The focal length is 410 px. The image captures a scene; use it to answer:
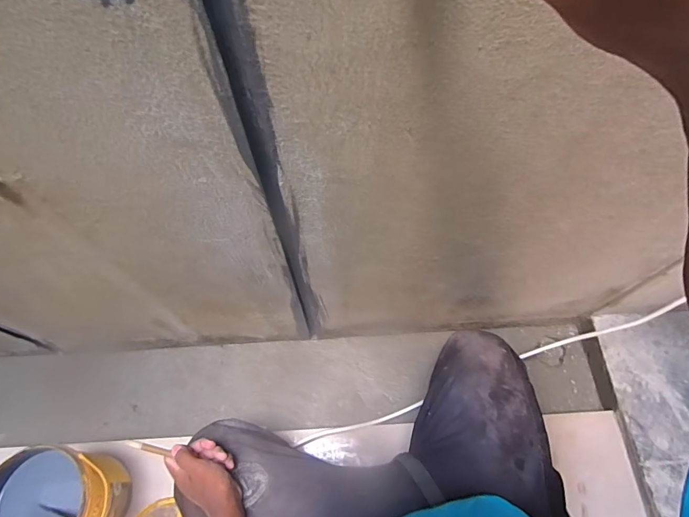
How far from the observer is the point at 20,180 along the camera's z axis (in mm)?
407

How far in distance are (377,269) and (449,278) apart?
0.13m

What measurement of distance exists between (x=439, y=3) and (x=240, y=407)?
0.83m

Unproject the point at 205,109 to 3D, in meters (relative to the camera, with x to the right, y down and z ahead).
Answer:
(-0.117, -0.124, 0.350)

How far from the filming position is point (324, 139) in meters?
0.39

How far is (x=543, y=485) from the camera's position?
551mm

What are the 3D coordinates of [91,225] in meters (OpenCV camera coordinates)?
(-0.301, -0.037, 0.479)

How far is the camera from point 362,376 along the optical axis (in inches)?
35.53

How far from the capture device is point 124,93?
0.33 meters

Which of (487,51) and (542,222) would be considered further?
(542,222)

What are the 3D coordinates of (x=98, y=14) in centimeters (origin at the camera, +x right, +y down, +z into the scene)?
(-16.3, -15.9, 27.8)

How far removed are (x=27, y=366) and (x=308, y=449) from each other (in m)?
0.69

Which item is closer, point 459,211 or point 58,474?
point 459,211

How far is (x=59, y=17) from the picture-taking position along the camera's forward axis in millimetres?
278

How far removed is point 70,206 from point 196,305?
1.113 feet

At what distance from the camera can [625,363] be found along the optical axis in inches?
33.27

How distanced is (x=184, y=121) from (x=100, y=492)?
637 mm

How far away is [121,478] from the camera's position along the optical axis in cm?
76.3

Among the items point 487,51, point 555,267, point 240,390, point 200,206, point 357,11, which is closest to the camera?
point 357,11

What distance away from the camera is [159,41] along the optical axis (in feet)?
0.97

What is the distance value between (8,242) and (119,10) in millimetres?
415

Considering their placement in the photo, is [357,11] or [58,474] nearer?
[357,11]

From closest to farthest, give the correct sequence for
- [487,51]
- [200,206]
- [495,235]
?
[487,51] < [200,206] < [495,235]
